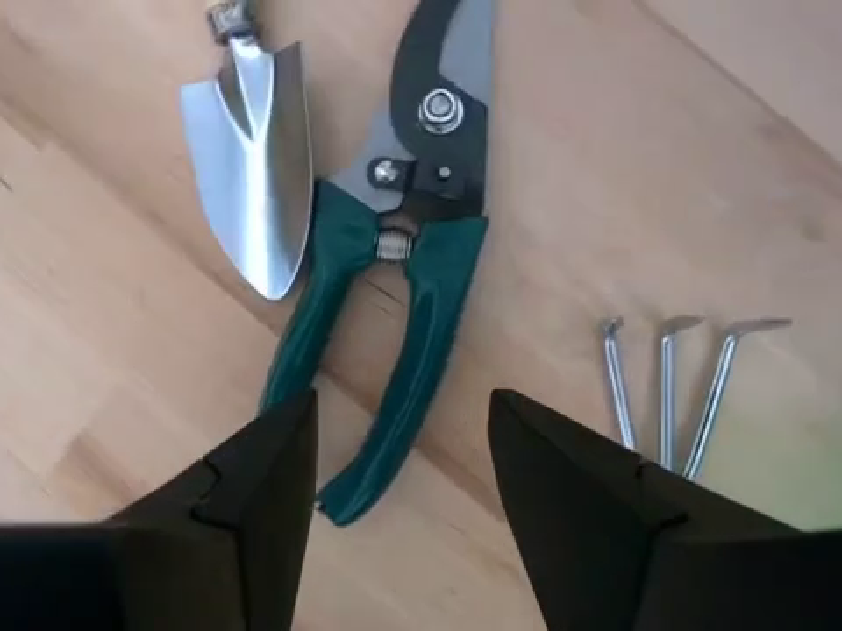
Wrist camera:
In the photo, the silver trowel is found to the left of the gripper.
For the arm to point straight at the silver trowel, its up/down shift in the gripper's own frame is 5.8 cm up.
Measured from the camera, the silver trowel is 16.2 cm away.
